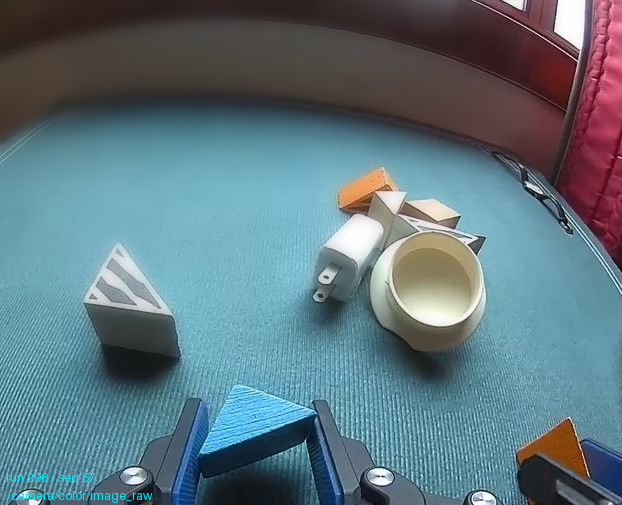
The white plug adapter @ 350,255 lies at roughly 169 mm from the camera.
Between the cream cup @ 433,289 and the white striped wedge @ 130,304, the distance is 139 mm.
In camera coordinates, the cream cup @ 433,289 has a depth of 171 mm.
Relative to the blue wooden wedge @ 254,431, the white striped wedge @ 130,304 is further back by 29 mm.
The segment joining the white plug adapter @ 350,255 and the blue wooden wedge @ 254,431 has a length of 97 mm.
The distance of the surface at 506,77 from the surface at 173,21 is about 502 mm.
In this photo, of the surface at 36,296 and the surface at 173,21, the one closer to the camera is the surface at 36,296.
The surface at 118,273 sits 135 mm from the camera.
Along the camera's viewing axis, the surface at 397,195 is 228 mm out.
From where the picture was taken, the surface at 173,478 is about 66 mm away.
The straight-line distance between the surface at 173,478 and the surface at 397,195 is 206 mm.
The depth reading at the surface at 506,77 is 468 mm.
